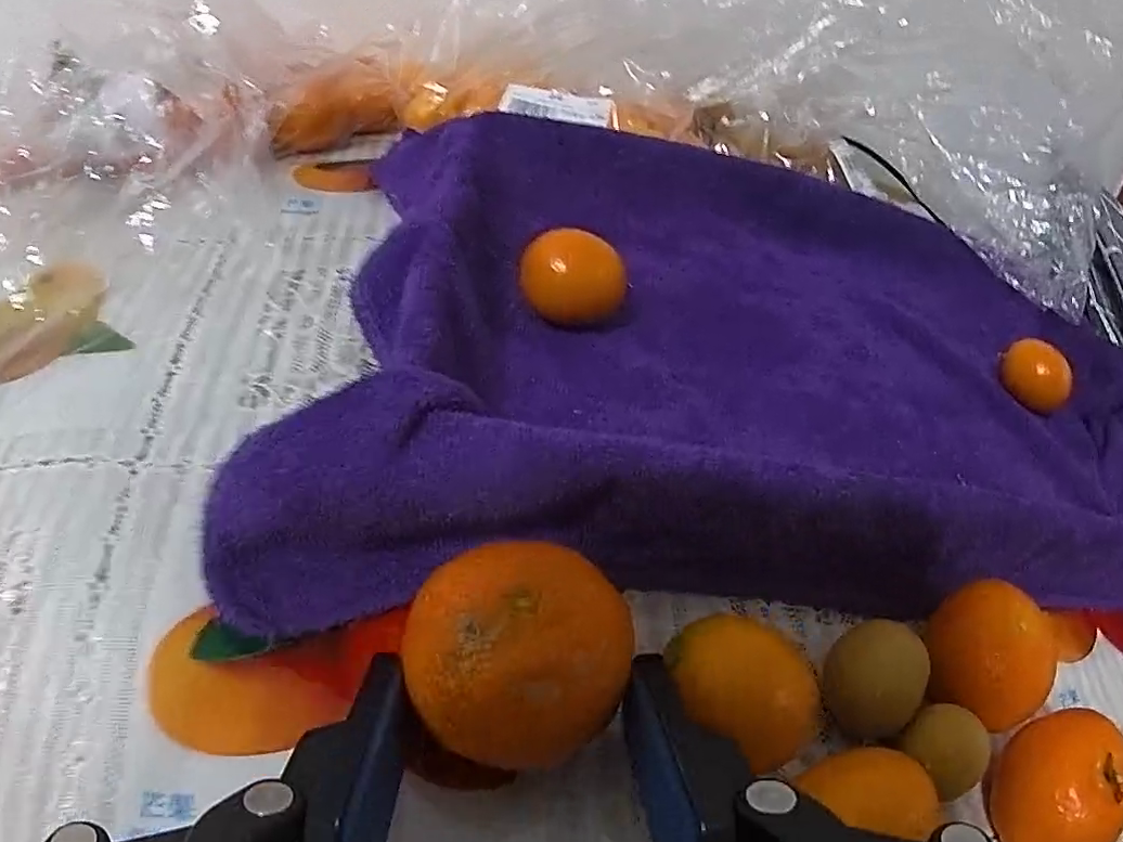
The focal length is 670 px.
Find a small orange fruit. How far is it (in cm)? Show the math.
Position in the image: (571, 276)
Edge pixels: (519, 277), (625, 277)
Size in the image = 625 - 519 = 106 px
Actual size ≈ 3.3 cm
Depth = focal length * actual size / size in the image = 670 * 3.3 / 106 = 20.9 cm
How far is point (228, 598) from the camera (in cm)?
12.9
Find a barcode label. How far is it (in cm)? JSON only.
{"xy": [524, 100], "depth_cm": 29.9}
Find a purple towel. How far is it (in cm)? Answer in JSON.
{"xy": [795, 418], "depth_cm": 19.9}
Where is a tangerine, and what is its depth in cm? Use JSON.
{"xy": [517, 643], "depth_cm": 10.2}
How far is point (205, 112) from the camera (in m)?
0.220
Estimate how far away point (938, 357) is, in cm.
24.2
